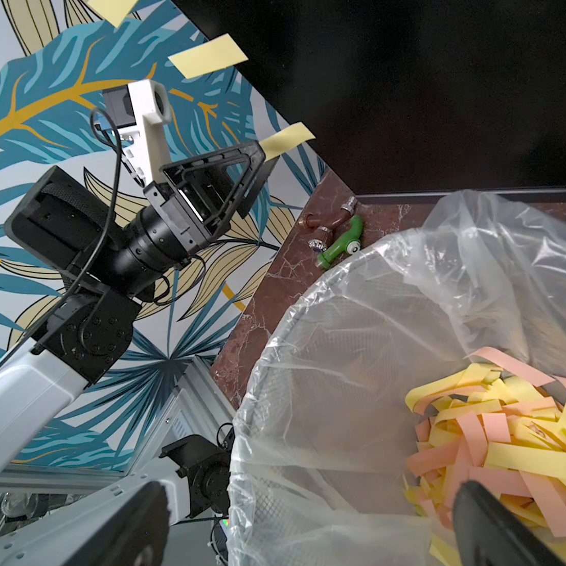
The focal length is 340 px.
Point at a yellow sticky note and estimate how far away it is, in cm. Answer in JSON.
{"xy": [561, 465], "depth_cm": 27.7}
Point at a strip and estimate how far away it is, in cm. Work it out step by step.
Position in the image: (517, 367)
Edges: (479, 349), (547, 383)
Size in the image = sqrt((547 - 479)^2 + (383 - 349)^2) = 76 px
Physical size: about 6.7 cm
Depth = focal length * physical size / size in the image = 340 * 6.7 / 76 = 30.0 cm
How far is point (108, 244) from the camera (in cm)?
32.5
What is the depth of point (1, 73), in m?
0.423
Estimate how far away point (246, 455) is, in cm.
21.6
